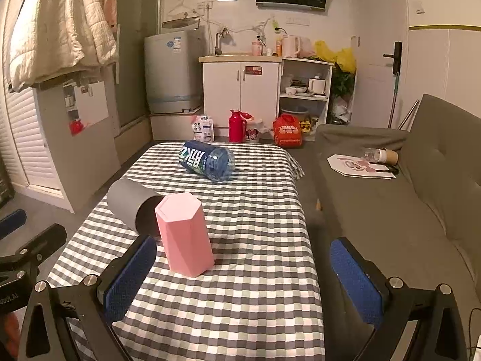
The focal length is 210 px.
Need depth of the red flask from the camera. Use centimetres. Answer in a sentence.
The image puts the red flask at a depth of 161.1 centimeters.

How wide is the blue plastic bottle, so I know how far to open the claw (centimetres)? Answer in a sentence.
To fit around the blue plastic bottle, the fingers should spread 6.3 centimeters.

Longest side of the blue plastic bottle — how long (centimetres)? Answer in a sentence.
At its longest, the blue plastic bottle measures roughly 12.3 centimeters.

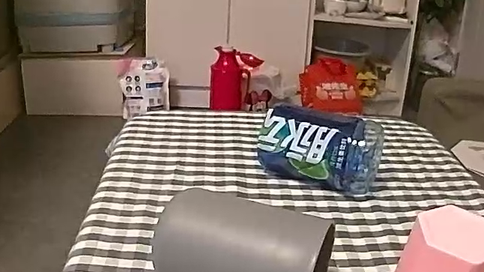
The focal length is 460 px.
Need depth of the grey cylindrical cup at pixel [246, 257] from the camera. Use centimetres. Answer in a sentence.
The image puts the grey cylindrical cup at pixel [246, 257] at a depth of 26.0 centimeters.

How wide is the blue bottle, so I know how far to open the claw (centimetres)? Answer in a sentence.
To fit around the blue bottle, the fingers should spread 6.7 centimeters.

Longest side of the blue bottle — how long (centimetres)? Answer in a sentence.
At its longest, the blue bottle measures roughly 11.5 centimeters.

